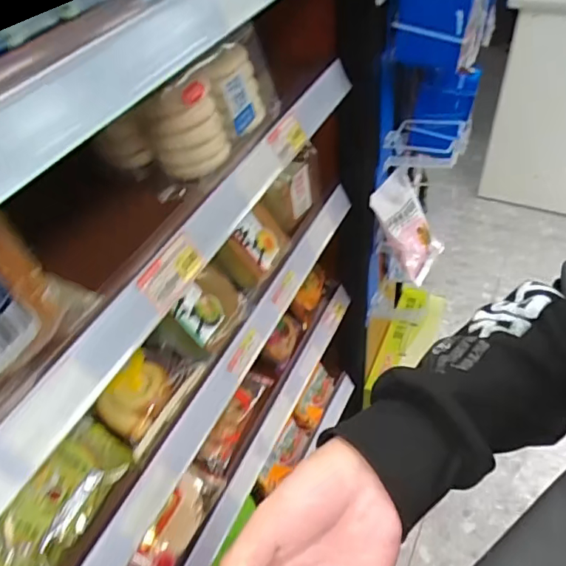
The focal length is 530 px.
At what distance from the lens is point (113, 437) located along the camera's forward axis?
1.667ft

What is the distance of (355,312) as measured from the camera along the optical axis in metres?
1.054

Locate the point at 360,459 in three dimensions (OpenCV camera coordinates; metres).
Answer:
(0.044, 0.099, 0.295)

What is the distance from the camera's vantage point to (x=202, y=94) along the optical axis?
46.2cm

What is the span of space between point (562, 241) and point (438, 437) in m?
2.251

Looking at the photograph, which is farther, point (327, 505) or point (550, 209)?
point (550, 209)

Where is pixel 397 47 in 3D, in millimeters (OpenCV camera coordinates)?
(138, -284, 635)

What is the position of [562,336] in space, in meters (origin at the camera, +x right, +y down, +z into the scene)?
(0.192, 0.037, 0.361)

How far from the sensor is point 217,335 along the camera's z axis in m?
0.602

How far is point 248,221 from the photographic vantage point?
2.131ft

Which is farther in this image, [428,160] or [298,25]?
[428,160]

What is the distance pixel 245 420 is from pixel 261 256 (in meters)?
0.268

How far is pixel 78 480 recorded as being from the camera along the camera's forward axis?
0.475 metres

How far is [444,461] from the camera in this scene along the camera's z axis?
0.315 metres

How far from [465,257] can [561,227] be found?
49.9cm

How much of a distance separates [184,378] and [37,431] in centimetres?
22.6

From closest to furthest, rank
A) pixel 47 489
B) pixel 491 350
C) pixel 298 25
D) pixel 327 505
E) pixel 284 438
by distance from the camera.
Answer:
pixel 327 505 < pixel 491 350 < pixel 47 489 < pixel 298 25 < pixel 284 438

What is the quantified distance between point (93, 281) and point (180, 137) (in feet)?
1.041

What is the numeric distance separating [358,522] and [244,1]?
43.1 cm

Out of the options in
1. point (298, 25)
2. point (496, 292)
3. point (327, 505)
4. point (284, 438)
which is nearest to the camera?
point (327, 505)

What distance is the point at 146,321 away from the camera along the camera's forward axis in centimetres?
42.6

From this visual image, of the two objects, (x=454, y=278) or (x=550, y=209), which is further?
(x=550, y=209)

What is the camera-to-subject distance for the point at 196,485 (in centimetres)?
69.9
